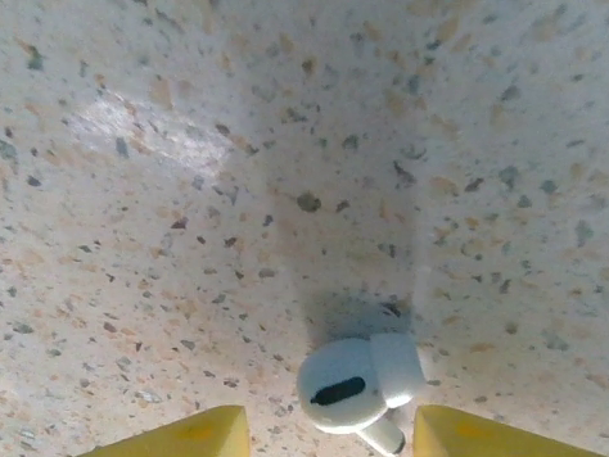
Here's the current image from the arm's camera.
Estimate how far from the lens pixel x=253, y=325 is.
[a] 2.1 cm
[b] 20.2 cm
[c] 9.5 cm
[d] 4.5 cm
Answer: [c] 9.5 cm
Please report the distance between the lens and pixel x=422, y=274.
[a] 15.4 cm
[b] 8.3 cm
Answer: [b] 8.3 cm
Which is at a greater distance from the camera, pixel x=550, y=13 or pixel x=247, y=230?
[a] pixel x=247, y=230
[b] pixel x=550, y=13
Answer: [a] pixel x=247, y=230
Tell me if pixel x=556, y=126 is beyond 14 cm from the camera.
[a] No
[b] Yes
Answer: [a] No
